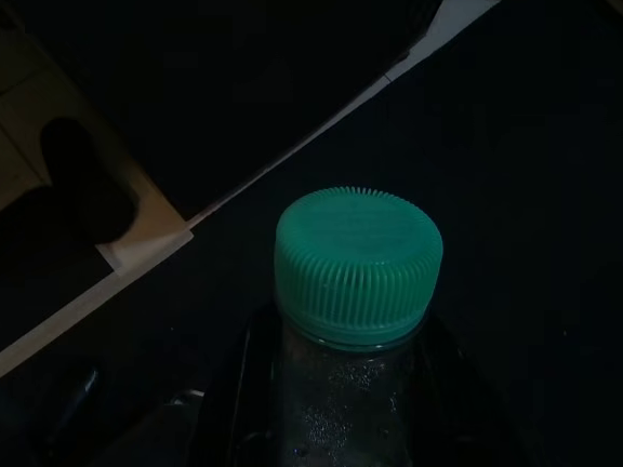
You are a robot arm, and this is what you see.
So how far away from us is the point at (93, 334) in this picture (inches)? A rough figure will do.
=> 25 in.
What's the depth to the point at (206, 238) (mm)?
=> Roughly 682 mm from the viewpoint.
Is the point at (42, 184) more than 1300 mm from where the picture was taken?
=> nope
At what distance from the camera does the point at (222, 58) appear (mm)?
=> That's 404 mm.
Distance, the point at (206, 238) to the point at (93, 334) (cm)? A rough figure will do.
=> approx 21 cm
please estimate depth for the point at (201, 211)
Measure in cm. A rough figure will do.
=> Its depth is about 65 cm.
